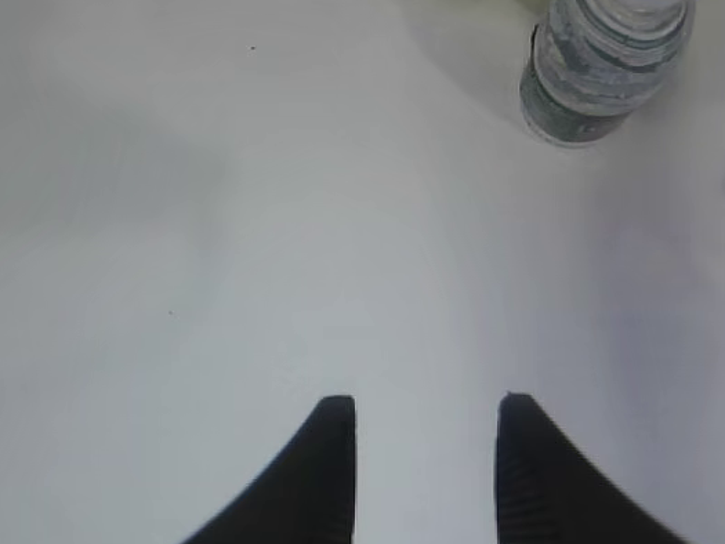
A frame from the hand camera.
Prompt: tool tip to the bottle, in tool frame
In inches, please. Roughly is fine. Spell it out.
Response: Right by three inches; up by two inches; forward by seven inches

